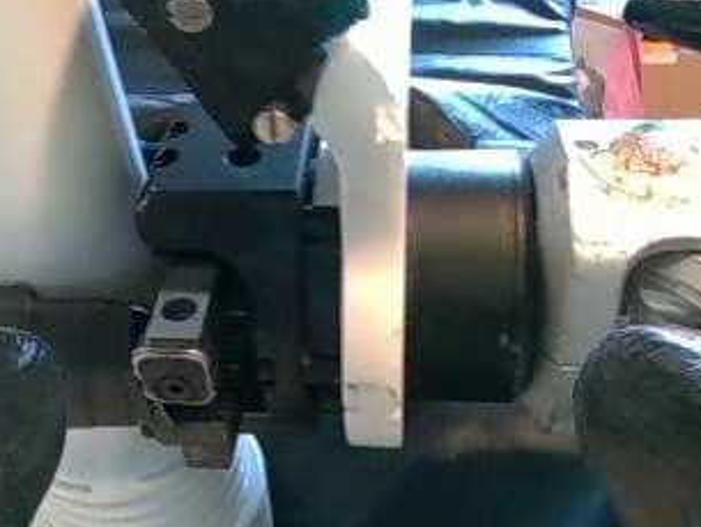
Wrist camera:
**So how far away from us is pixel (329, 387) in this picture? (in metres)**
Approximately 0.174 m.

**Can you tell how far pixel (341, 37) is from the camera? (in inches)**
Approximately 5.3 in.

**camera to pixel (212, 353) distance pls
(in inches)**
Approximately 6.1 in.

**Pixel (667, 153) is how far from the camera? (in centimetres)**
Approximately 16.5 cm.

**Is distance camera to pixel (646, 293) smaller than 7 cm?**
No.

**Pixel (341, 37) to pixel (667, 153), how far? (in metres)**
Approximately 0.064 m.

